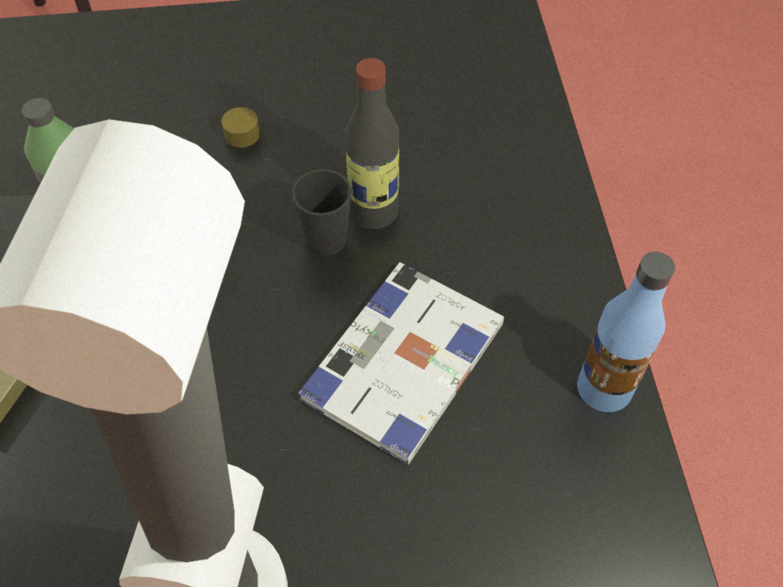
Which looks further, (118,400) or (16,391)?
(16,391)

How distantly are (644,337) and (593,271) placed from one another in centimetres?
23.2

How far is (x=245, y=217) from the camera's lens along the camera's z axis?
111.4 cm

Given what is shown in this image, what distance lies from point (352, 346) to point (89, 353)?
0.639m

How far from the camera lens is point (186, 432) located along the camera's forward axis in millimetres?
485

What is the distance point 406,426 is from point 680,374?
3.058 feet

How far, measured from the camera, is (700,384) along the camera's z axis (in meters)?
1.702

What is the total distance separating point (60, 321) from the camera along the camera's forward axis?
344 millimetres

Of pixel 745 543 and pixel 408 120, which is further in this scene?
pixel 745 543

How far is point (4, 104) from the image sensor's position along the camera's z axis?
1.217 m

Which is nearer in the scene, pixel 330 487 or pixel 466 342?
pixel 330 487

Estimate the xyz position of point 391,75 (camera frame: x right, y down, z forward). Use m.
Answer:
(-0.001, -0.300, 1.249)

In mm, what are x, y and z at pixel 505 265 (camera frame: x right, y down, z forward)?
(134, -33, 1075)

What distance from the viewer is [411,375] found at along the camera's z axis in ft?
3.206

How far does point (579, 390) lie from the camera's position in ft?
3.213

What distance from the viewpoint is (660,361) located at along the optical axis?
68.01 inches

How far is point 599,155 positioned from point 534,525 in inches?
50.05
